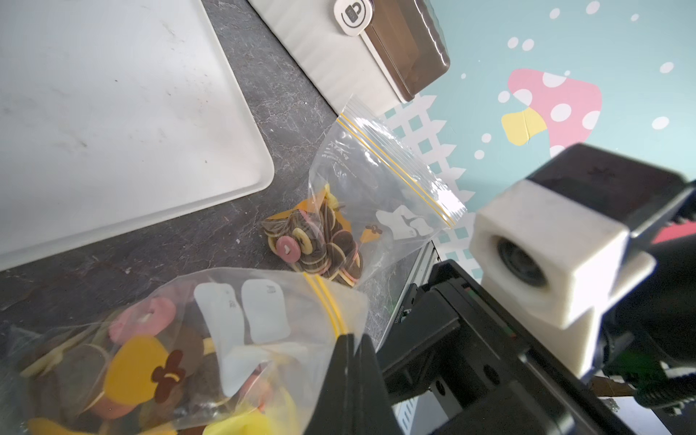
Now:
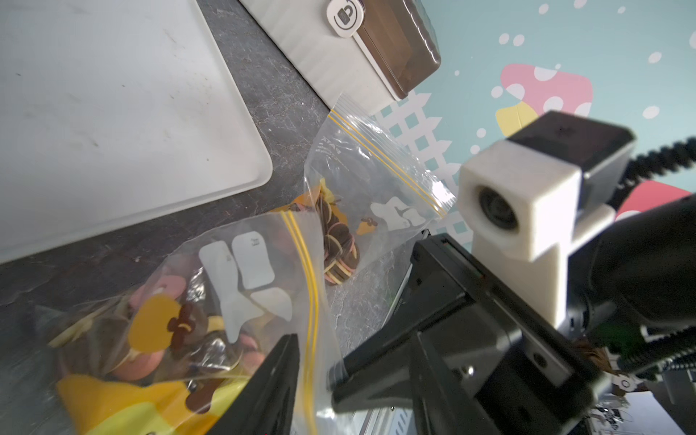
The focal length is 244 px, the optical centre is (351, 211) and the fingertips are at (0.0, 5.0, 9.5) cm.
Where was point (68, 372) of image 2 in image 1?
[33, 414]
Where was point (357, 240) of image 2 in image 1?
[361, 248]
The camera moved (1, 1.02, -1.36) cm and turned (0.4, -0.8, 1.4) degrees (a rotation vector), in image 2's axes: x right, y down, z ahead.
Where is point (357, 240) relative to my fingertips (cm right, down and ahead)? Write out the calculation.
Same point in image 1: (361, 248)
Lens distortion: small
With the camera's turn undone = (361, 248) rotated by (-0.4, 0.8, -1.4) degrees = (365, 249)
Shift in y = 249 - 240 = 9 px, too small to triangulate
Estimated depth ≈ 33.4 cm
Right of the camera ≈ 0.9 cm
Down from the camera ≈ 3.8 cm
Offset = (right, down, depth) - fingertips = (0.9, 3.8, 33.4) - (0.0, 5.0, 9.5) = (0.9, -1.2, 23.9) cm
Between the fingers? no
